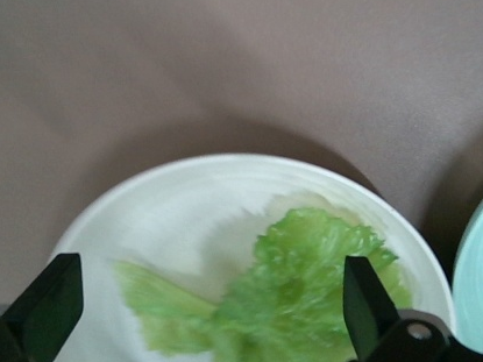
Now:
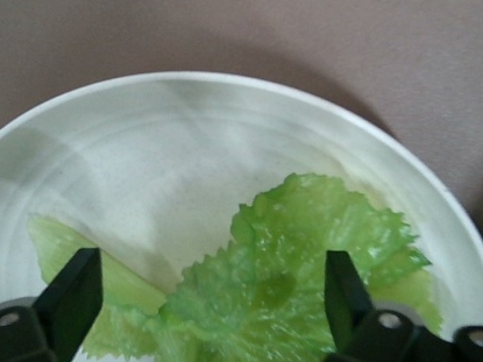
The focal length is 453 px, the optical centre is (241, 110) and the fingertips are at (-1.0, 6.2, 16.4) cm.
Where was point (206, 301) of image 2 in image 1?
[243, 305]
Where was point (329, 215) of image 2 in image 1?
[319, 235]
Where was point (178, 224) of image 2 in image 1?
[216, 253]
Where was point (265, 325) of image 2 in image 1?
[287, 317]
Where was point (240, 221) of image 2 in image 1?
[259, 247]
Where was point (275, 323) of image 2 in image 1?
[294, 314]
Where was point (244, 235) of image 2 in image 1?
[263, 256]
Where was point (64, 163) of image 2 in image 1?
[131, 222]
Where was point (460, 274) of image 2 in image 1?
[417, 262]
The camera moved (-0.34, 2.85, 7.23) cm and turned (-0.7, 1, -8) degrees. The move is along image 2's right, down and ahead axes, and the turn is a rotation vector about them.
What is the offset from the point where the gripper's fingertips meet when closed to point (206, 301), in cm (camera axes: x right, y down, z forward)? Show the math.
Same point in image 1: (243, 305)
Lens distortion: small
Corrected for the turn = (243, 305) rotated by (0.7, -1, 8) degrees = (208, 296)
Disparity in y = 296 − 301 = -5 px, too small to triangulate
Depth ≈ 17.4 cm
Right of the camera = (x − centre x) × depth / focal length = (206 − 241) × 17.4 / 453 = -1.3 cm
Down from the camera = (y − centre y) × depth / focal length = (301 − 110) × 17.4 / 453 = 7.3 cm
Offset = (right, down, depth) − fingertips = (-1.3, 7.3, 17.4) − (-1.0, 6.2, 16.4) = (-0.3, 1.1, 1.0) cm
Between the fingers? maybe
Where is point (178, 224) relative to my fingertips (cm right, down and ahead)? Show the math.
Same point in image 1: (216, 253)
Lens distortion: small
Corrected for the turn = (216, 253) rotated by (0.7, -1, 8) degrees = (189, 242)
Disparity in y = 242 − 224 = 18 px
Pixels from centre = 242 − 110 = 132 px
Depth = (focal length × move down − pixels from centre × move ahead) / disparity = (453 × 2.85 − 132 × 7.23) / 18 = (1291.05 − 954.36) / 18 = 336.69 / 18 = 18.7 cm
Right of the camera = (x − centre x) × depth / focal length = (178 − 241) × 18.7 / 453 = -2.6 cm
Down from the camera = (y − centre y) × depth / focal length = (224 − 110) × 18.7 / 453 = 4.7 cm
Offset = (right, down, depth) − fingertips = (-2.6, 4.7, 18.7) − (-1.0, 6.2, 16.4) = (-1.6, -1.5, 2.3) cm
Between the fingers? no
